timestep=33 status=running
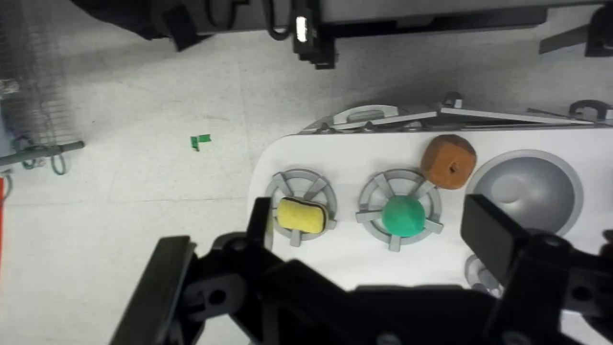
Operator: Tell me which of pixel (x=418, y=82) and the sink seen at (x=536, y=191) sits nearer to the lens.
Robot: The sink seen at (x=536, y=191)
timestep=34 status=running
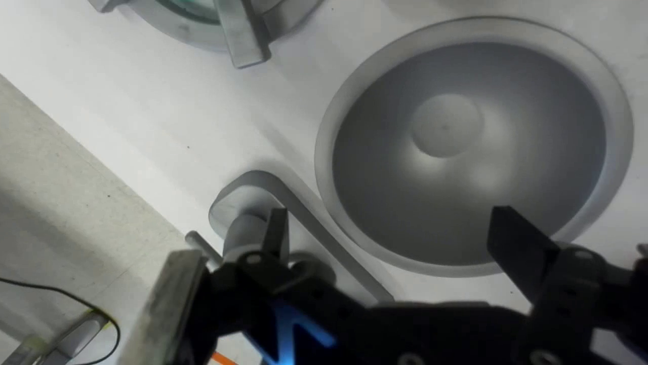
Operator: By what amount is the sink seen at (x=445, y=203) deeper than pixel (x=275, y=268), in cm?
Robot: 12.9 cm
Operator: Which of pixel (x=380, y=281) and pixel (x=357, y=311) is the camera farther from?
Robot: Pixel (x=380, y=281)
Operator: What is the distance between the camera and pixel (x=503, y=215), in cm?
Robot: 14.9 cm
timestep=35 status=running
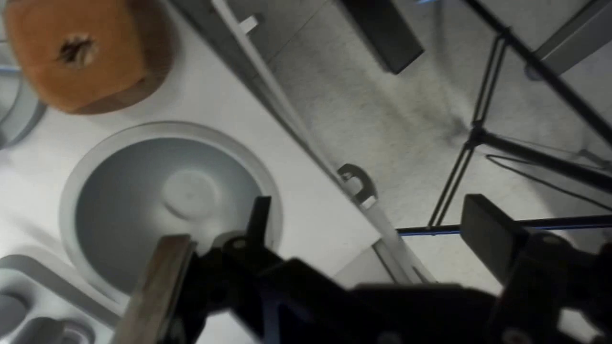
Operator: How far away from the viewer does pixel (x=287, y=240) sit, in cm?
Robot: 29.2 cm
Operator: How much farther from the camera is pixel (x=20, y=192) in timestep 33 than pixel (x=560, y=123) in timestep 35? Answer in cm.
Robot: 44.7 cm
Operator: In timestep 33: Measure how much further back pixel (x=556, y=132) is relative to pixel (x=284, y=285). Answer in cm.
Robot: 44.2 cm
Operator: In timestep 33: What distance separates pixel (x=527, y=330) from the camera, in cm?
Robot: 7.1 cm
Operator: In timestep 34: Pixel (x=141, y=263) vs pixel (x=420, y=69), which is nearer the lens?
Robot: Pixel (x=420, y=69)
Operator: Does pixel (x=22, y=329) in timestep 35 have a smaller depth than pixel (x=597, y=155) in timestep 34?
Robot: Nope
